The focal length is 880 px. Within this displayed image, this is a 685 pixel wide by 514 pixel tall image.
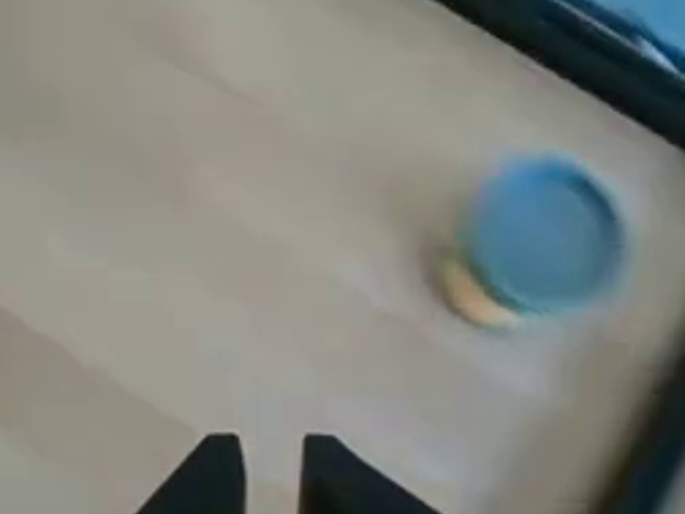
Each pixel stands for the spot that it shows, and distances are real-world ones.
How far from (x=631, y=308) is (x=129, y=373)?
0.236 m

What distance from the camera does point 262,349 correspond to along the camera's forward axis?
15.70 inches

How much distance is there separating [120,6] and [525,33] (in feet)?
0.649

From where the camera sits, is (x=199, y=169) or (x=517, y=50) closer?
(x=199, y=169)

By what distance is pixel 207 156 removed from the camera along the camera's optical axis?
0.418 metres

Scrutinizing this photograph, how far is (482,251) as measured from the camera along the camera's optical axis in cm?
37.5

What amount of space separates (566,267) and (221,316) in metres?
0.148

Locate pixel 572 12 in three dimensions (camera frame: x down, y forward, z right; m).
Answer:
(-0.117, 0.456, 0.108)

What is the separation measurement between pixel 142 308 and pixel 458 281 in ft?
0.466

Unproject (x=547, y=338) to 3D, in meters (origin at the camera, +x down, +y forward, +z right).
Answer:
(0.038, 0.427, 0.092)

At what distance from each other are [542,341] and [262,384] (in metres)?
0.132

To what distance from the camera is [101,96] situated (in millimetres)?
415

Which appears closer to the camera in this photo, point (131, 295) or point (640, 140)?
point (131, 295)

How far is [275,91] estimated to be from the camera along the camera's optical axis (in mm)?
433

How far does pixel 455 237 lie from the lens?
1.414ft

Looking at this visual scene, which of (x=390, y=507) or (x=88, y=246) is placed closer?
(x=390, y=507)

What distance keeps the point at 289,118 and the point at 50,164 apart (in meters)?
0.116

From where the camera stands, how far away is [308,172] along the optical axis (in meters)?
0.426

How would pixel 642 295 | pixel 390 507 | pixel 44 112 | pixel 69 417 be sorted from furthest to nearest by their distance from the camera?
pixel 642 295 > pixel 44 112 > pixel 69 417 > pixel 390 507

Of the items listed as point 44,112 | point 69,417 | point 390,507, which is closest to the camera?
point 390,507

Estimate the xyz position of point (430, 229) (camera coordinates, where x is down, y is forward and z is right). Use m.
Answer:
(-0.012, 0.430, 0.039)

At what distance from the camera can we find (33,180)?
0.398m

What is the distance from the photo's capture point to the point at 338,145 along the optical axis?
43.2 cm
